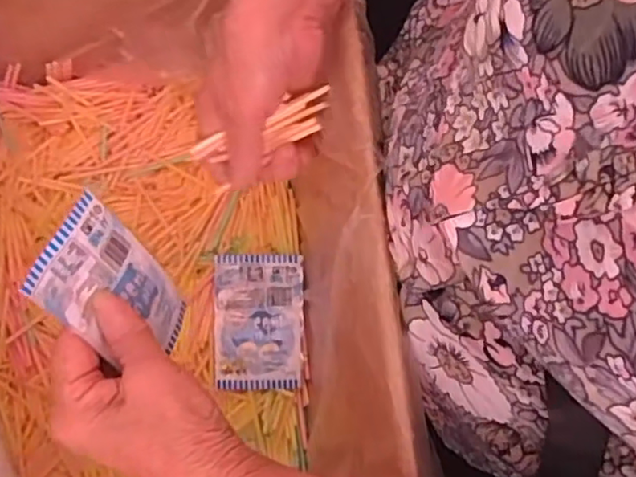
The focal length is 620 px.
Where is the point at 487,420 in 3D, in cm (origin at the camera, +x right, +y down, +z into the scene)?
(8.6, 9.3, 31.4)

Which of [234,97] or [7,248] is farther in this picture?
[7,248]

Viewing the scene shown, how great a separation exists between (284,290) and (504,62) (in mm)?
290

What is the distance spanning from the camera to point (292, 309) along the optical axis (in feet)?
1.621

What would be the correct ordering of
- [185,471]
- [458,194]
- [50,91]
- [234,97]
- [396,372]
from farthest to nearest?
1. [50,91]
2. [234,97]
3. [396,372]
4. [185,471]
5. [458,194]

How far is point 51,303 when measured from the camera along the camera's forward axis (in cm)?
30.2

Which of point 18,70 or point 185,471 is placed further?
point 18,70

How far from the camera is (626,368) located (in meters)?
0.193

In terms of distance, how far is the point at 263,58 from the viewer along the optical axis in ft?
1.130

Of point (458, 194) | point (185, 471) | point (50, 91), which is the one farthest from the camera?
point (50, 91)

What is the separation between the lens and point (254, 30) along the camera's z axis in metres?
0.337

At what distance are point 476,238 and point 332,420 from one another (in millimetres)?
189

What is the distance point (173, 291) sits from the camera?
0.372m

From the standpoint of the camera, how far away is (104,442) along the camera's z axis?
278 millimetres

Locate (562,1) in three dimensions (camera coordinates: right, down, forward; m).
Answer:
(0.083, -0.080, 0.209)

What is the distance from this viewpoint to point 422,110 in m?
0.326

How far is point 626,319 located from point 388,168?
0.558 feet

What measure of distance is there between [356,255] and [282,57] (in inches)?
4.73

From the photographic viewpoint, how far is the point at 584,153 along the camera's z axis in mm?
213

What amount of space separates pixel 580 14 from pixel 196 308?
375 mm

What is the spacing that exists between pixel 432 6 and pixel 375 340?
0.229 meters

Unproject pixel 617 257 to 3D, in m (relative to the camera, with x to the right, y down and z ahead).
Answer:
(0.098, 0.006, 0.202)

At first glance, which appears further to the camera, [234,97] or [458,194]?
[234,97]
